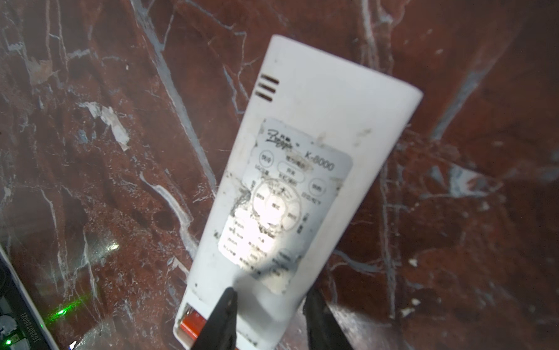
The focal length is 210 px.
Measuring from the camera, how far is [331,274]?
0.097 meters

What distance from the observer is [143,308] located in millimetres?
147

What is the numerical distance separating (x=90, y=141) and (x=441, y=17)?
0.668 ft

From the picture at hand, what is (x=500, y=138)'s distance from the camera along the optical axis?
73 mm

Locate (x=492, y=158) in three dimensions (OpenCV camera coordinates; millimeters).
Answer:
(70, -5, 74)

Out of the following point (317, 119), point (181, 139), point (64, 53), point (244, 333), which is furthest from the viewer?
point (64, 53)

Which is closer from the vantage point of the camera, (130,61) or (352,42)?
(352,42)

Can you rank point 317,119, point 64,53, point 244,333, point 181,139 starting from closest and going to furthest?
1. point 317,119
2. point 244,333
3. point 181,139
4. point 64,53

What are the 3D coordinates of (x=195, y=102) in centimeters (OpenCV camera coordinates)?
(-4.5, -3.6, 11.0)

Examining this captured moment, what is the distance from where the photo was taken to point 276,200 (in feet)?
0.266

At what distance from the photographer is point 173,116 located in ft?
0.380

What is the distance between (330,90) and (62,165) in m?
0.211

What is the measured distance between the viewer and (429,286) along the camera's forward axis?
3.33 inches

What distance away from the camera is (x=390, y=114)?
67mm

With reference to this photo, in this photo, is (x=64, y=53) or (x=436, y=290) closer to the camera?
(x=436, y=290)

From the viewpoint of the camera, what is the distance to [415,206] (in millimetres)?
83

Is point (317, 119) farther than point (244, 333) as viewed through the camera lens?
No

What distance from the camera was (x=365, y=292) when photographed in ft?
0.305

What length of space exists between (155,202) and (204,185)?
4.1cm

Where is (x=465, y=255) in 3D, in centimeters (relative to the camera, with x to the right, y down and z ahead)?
(6.7, 2.7, 8.0)

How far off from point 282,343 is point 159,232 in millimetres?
95

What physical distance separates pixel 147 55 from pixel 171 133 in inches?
1.73
